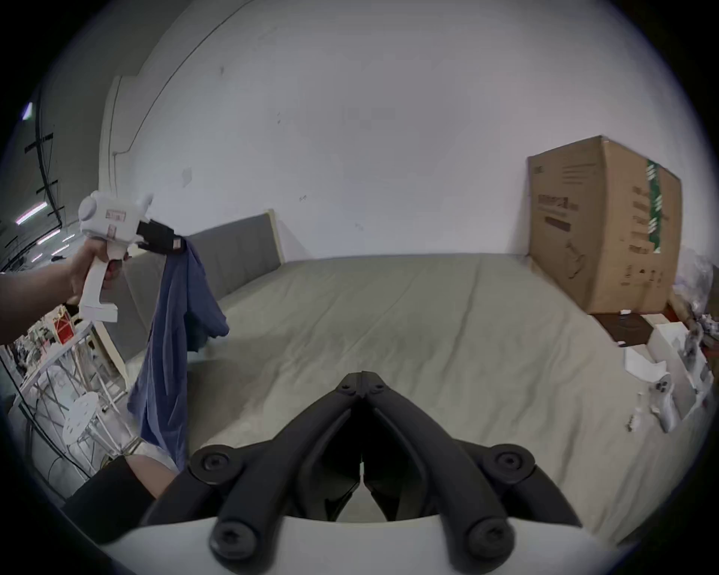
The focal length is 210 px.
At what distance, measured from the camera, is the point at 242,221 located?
1074 millimetres

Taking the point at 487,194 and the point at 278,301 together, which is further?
the point at 487,194

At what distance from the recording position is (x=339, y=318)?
60.1 cm

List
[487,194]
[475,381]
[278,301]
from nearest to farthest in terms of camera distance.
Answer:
[475,381] → [278,301] → [487,194]

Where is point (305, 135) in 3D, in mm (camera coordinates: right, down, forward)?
(-316, -899, 1020)

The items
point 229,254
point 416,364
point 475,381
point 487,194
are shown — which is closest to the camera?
point 475,381

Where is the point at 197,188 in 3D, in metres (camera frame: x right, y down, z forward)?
(-1.535, -0.944, 1.483)

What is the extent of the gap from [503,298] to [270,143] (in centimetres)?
151.3

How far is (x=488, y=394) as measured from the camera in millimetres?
288

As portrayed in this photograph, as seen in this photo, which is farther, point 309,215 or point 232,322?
point 309,215

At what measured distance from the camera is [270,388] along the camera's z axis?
0.381 m

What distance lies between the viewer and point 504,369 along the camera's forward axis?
32.3 cm

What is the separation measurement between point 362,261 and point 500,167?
866 mm

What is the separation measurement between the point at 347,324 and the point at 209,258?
82.1cm

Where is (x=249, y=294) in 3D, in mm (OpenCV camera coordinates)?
(-525, 30, 926)

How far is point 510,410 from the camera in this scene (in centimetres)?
24.5

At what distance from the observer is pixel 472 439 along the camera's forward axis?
0.225 meters

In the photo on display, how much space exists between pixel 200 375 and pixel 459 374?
1.981ft

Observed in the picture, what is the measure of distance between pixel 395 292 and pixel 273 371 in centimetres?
44.8

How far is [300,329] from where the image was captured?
0.574 metres

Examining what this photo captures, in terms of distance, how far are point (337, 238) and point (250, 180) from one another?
806 millimetres

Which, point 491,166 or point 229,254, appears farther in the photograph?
point 229,254

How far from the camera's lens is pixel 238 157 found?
122.1cm
